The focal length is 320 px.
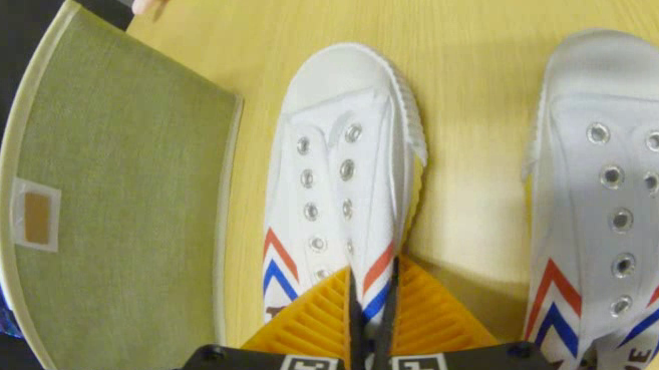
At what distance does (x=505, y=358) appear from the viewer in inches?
2.53

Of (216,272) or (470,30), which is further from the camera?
(216,272)

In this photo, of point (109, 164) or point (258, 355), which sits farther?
point (109, 164)

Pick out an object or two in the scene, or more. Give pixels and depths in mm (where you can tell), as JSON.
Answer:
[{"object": "olive-green fabric storage box", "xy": [120, 205], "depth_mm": 178}, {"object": "small label pocket", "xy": [36, 218]}]

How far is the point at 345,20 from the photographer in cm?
22.3

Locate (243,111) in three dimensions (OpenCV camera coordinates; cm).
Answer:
(-7.5, -6.9, 26.2)

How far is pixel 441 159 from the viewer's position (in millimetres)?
169

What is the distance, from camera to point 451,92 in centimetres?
17.0

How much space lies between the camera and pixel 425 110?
178 mm

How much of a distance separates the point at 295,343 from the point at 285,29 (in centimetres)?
27.5

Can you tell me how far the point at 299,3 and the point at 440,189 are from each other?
9.24 inches

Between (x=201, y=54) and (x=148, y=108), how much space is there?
180mm

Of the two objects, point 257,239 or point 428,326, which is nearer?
point 428,326

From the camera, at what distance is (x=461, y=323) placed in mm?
95

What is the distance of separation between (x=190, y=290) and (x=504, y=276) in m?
0.218

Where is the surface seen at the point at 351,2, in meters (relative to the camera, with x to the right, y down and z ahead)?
(0.014, -0.169, 0.224)

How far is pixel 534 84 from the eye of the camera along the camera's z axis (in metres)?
0.144

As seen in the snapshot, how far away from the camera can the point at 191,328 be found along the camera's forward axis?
8.80 inches
